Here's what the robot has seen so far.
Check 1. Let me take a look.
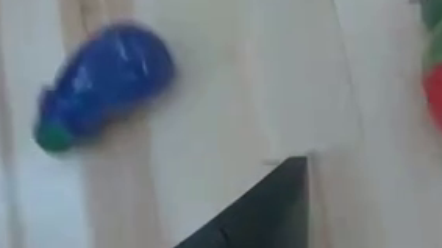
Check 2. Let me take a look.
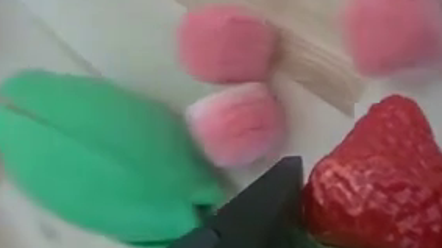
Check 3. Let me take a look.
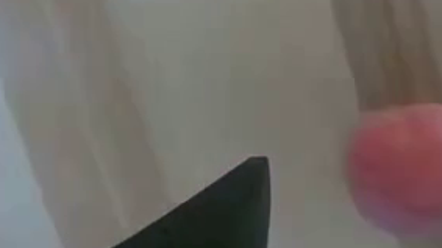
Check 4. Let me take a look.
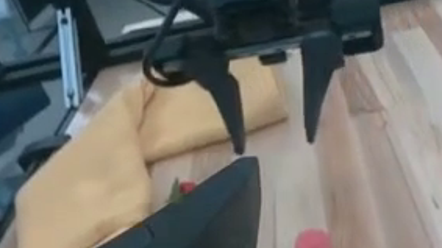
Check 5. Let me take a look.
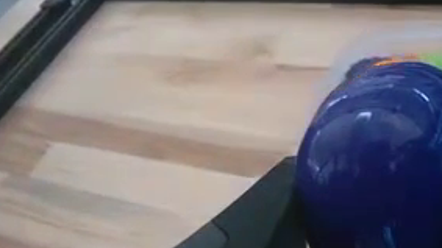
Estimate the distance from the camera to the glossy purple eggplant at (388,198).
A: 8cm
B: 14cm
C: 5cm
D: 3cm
A
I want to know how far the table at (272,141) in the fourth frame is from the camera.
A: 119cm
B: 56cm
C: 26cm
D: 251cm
B
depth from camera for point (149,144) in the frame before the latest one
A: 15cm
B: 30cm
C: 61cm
C
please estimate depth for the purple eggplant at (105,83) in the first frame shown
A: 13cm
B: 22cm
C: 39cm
B
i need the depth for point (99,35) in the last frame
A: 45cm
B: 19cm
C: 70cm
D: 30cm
C
